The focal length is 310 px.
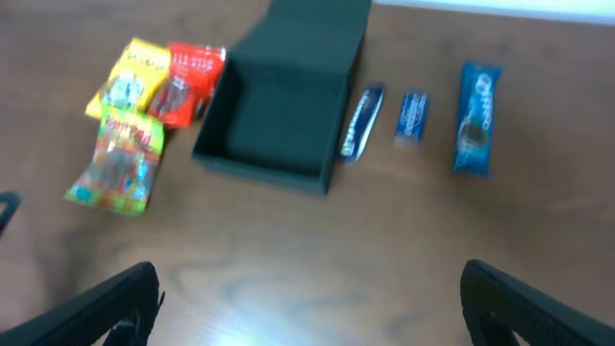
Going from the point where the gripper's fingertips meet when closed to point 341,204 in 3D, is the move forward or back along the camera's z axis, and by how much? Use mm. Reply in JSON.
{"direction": "forward", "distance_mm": 386}

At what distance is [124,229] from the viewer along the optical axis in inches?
20.18

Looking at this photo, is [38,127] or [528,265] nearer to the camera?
[528,265]

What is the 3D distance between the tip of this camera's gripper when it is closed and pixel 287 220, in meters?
0.39

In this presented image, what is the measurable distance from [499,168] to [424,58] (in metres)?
0.23

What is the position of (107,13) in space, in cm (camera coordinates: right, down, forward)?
(-43.7, -34.9, 68.2)

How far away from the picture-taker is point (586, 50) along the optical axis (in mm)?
513

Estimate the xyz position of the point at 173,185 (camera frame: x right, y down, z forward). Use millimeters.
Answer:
(-222, 23, 527)

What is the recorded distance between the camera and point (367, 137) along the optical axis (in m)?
0.51

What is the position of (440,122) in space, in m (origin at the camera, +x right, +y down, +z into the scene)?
(0.221, -0.079, 0.504)

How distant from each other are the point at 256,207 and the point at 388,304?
9.48 inches

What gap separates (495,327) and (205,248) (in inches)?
18.17

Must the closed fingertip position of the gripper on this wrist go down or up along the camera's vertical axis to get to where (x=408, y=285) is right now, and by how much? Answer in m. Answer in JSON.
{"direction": "down", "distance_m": 0.124}

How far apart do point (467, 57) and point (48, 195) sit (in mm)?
779

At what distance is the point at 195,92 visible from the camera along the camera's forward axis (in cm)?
54.6

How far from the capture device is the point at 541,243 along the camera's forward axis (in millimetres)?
428

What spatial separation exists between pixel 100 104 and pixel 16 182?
0.21 meters

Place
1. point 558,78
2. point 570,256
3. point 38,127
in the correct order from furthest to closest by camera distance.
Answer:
point 38,127
point 558,78
point 570,256

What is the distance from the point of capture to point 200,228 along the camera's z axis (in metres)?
0.50

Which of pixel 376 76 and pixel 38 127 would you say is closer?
pixel 376 76

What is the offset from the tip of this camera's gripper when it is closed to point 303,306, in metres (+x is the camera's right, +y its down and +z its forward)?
(-0.002, 0.156, 0.346)

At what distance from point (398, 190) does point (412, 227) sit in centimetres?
5.8

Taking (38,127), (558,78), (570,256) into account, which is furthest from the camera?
(38,127)

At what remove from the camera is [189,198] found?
1.693 feet

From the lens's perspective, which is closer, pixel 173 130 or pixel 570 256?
pixel 570 256

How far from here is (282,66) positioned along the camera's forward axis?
49.6cm

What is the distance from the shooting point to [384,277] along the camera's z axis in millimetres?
440
